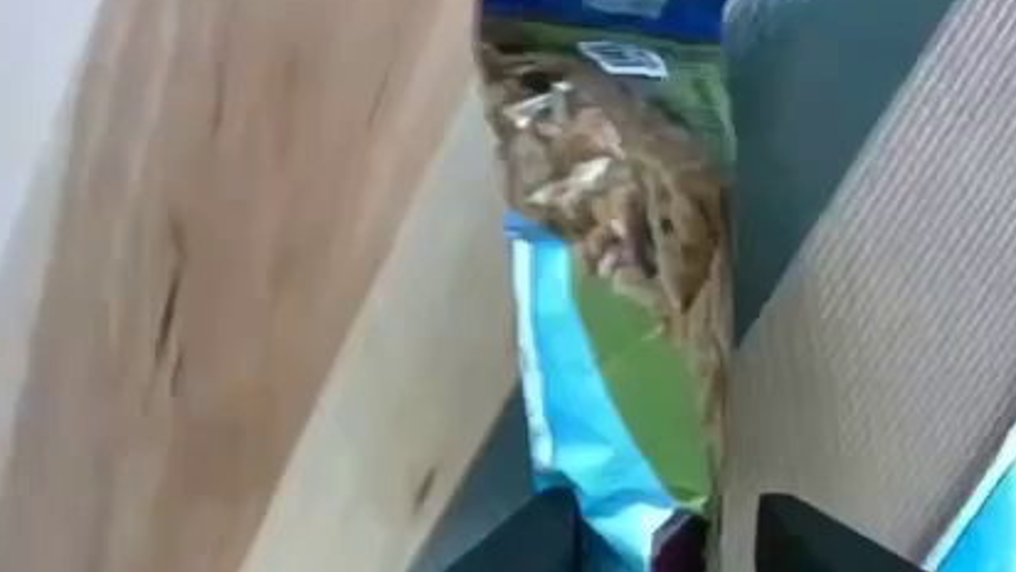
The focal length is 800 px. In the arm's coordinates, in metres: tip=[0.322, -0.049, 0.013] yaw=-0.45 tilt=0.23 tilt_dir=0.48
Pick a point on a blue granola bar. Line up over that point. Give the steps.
Blue granola bar: pixel (615, 388)
Going straight down, the gripper lands at: (681, 533)
Offset right in the image ≈ -0.011 m
Offset up in the image ≈ 0.023 m
Image right, in the arm's axes = (cos(yaw), sin(yaw)) = (cos(-0.45), sin(-0.45)) = (0.900, -0.435)
Image up, in the arm's axes = (-sin(yaw), cos(yaw)) = (0.435, 0.900)
Move = offset right · image right + offset up · image up = -0.011 · (0.900, -0.435) + 0.023 · (0.435, 0.900) = (0.000, 0.025) m
Goal = tip + move = (0.322, -0.049) + (0.000, 0.025) = (0.322, -0.024) m
Length of the move = √(0.000² + 0.025²) = 0.025 m
Lined up before moving (within 0.02 m)? 0.025 ≥ 0.02, so no
